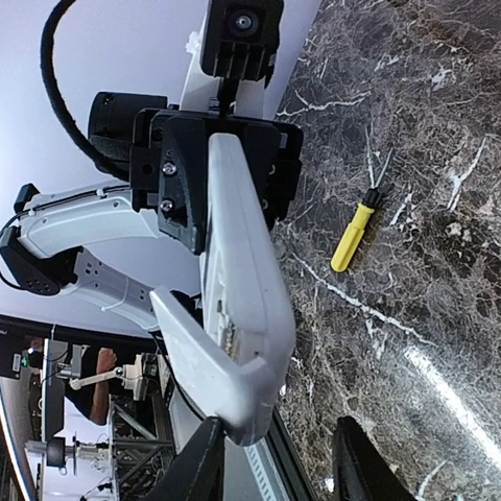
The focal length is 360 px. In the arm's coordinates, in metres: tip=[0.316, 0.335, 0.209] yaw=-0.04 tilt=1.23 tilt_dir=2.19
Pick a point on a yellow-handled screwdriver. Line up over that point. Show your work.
Yellow-handled screwdriver: pixel (371, 203)
Going straight down, the gripper lands at: (280, 432)
Offset right in the image ≈ -0.131 m (as if seen from straight overhead; perspective puts the point's pixel right of the landing spot)
Offset up in the image ≈ 0.196 m
Image right, in the arm's axes = (cos(yaw), sin(yaw)) = (cos(-0.04), sin(-0.04)) = (0.999, -0.040)
Image up, in the arm's axes = (-sin(yaw), cos(yaw)) = (0.040, 0.999)
Move = offset right × image right + offset up × image up = -0.131 × (0.999, -0.040) + 0.196 × (0.040, 0.999) = (-0.123, 0.201) m
Target = tip + move = (0.316, 0.335) + (-0.123, 0.201) = (0.193, 0.536) m
Distance to move = √((-0.123)² + 0.201²) = 0.236 m
Already lined up (within 0.02 m)? 0.236 ≥ 0.02, so no
